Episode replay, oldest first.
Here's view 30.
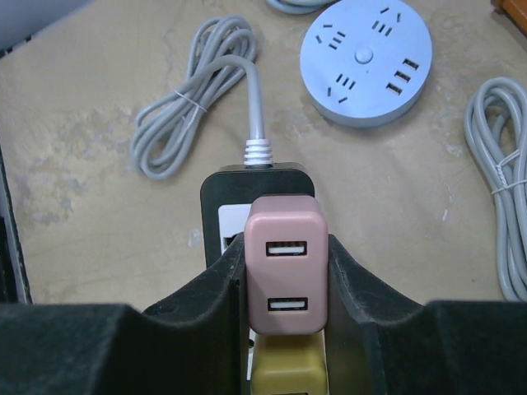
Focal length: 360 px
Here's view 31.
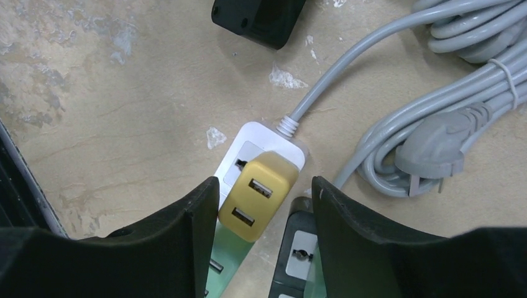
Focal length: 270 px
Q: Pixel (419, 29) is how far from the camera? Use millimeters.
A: 180
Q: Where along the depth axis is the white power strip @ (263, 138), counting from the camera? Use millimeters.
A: 176
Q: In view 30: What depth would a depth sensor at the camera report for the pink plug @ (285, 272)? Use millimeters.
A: 108
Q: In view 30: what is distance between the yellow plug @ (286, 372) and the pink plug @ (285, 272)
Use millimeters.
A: 29
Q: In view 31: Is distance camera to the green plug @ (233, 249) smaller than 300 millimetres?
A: yes
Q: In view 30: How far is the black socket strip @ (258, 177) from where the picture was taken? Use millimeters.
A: 150
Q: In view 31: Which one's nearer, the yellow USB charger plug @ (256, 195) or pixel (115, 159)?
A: yellow USB charger plug @ (256, 195)
